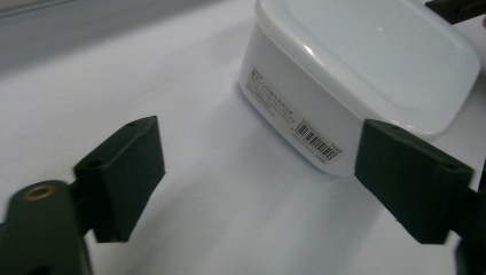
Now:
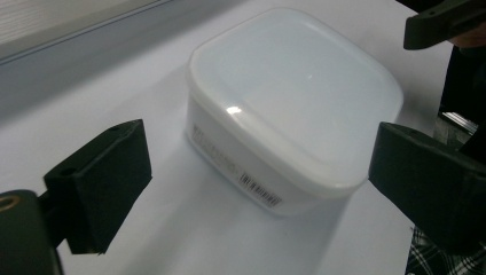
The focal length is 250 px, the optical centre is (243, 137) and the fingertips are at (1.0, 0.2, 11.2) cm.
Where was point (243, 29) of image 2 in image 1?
out of view
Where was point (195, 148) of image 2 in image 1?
[246, 99]
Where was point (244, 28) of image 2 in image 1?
out of view
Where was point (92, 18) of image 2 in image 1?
out of view
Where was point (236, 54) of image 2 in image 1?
out of view
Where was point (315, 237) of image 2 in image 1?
[367, 203]
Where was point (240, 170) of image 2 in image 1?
[298, 117]
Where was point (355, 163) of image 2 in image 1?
[435, 113]
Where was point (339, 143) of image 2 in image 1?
[416, 93]
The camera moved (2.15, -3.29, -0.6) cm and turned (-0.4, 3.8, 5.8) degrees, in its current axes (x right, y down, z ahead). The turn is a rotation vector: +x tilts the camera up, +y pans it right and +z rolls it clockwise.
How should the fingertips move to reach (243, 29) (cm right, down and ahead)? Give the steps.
Same point in image 1: out of view, so can't triangulate
Depth: about 15.5 cm
Right of the camera = (x - centre x) * depth / focal length = (243 - 243) * 15.5 / 250 = 0.0 cm
Down from the camera = (y - centre y) * depth / focal length = (29 - 137) * 15.5 / 250 = -6.7 cm
From the fingertips = (right, down, depth) - fingertips = (0.0, -6.7, 15.5) - (1.0, 0.2, 11.2) = (-1.0, -6.9, 4.3) cm
If I closed now, would that point be between the fingertips? no
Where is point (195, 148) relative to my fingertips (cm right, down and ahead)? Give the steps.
Same point in image 1: (246, 99)
Lens distortion: small
With the camera's turn undone = (246, 99) rotated by (0.4, -3.8, -5.8) degrees = (225, 98)
Disparity in y = 98 - 148 = -50 px
Pixels from centre = 98 - 137 = -39 px
Depth = (focal length * move down - pixels from centre * move ahead) / disparity = (250 * (-3.29) - (-39) * (-0.6)) / (-50) = (-822.5 - 23.4) / (-50) = -845.9 / (-50) = 16.9 cm
Right of the camera = (x - centre x) * depth / focal length = (195 - 243) * 16.9 / 250 = -3.2 cm
Down from the camera = (y - centre y) * depth / focal length = (148 - 137) * 16.9 / 250 = 0.7 cm
From the fingertips = (right, down, depth) - fingertips = (-3.2, 0.7, 16.9) - (1.0, 0.2, 11.2) = (-4.2, 0.5, 5.7) cm
If I closed now, would that point be between the fingertips? no
